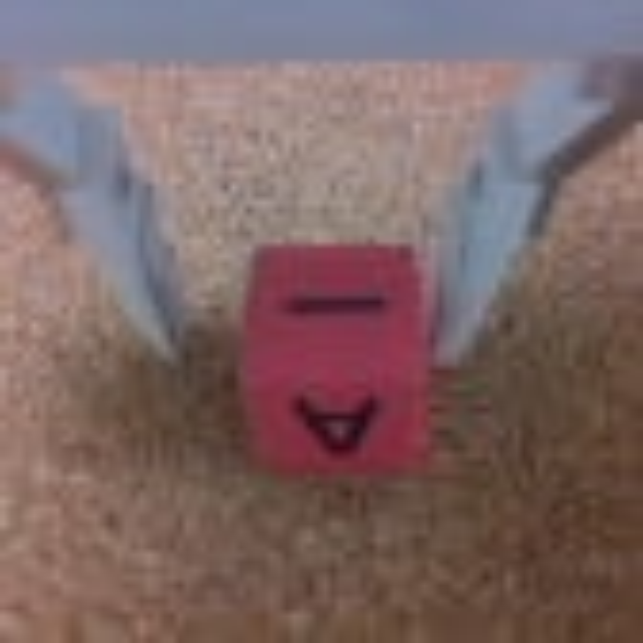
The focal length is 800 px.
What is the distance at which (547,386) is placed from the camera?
17.7 cm

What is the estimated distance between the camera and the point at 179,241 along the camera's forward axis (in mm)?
208

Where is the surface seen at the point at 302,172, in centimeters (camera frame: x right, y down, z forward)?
(-0.7, -4.2, 22.3)

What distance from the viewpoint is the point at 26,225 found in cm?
21.4

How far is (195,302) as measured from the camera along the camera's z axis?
195 millimetres

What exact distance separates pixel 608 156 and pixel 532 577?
0.405 feet

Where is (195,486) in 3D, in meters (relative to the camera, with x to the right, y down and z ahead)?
(-0.028, 0.034, 0.166)

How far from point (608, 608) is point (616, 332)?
6.4 centimetres

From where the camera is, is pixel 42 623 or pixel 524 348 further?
pixel 524 348

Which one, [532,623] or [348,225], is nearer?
[532,623]

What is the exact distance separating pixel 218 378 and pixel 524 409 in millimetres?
68

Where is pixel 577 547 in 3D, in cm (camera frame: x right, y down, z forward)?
(4.8, 4.3, 15.5)

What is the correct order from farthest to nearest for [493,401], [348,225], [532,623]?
[348,225] > [493,401] > [532,623]

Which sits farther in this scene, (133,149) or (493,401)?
(133,149)

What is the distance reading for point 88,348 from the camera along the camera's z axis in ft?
0.619

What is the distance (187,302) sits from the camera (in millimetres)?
195

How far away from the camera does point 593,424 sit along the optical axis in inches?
6.73

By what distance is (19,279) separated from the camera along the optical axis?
7.98 inches

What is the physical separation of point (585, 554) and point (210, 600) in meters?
0.071

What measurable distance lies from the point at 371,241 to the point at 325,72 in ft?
0.244

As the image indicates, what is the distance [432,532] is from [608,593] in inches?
1.32

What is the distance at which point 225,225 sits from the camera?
0.693 feet

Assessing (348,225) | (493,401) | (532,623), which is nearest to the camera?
(532,623)
